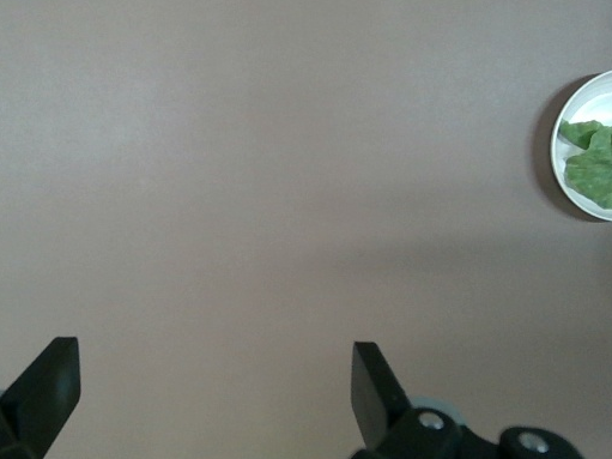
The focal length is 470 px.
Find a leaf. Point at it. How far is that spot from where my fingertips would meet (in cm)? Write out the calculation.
Where the fingertips would meet: at (216, 364), depth ≈ 16.4 cm
Leaf: at (594, 171), depth ≈ 60.2 cm
Forward = object depth − fingertip depth = 60.2 − 16.4 = 43.8 cm
Right of the fingertips ≈ 46.7 cm
Down from the fingertips ≈ -8.4 cm
Straight-line distance = √(forward² + right² + down²) = √(43.8² + 46.7² + (-8.4)²) = 64.6 cm
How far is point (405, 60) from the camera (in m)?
0.61
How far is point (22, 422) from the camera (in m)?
0.11
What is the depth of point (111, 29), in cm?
60.8
